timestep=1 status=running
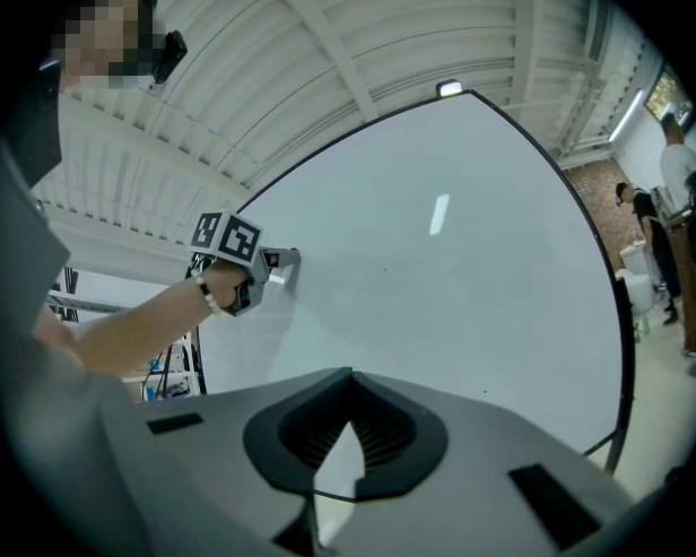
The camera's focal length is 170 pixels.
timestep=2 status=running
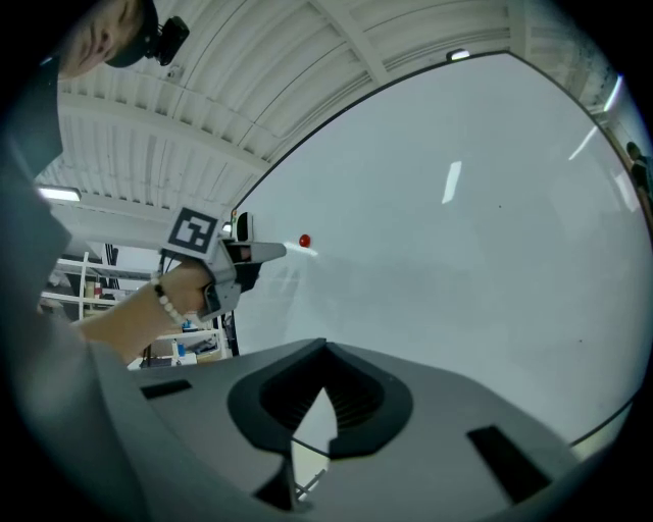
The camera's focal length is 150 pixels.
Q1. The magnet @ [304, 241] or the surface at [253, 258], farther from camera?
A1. the magnet @ [304, 241]

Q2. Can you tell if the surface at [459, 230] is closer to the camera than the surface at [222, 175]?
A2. yes

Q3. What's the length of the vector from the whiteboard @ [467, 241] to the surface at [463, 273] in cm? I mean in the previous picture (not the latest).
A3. 5.5cm

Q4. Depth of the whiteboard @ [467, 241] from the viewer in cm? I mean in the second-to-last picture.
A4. 23.7cm

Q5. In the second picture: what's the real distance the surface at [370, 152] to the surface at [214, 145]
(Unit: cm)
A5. 175.5cm

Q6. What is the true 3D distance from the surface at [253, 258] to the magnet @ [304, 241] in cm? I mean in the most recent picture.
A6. 13.3cm

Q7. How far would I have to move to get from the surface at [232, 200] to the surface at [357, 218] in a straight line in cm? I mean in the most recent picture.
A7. 254.9cm

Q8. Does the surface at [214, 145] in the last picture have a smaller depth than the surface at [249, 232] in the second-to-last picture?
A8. no

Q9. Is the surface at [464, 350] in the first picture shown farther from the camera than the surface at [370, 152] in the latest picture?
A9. no

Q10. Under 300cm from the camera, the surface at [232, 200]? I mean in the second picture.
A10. yes

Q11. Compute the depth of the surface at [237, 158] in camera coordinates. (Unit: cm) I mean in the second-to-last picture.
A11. 132.4cm

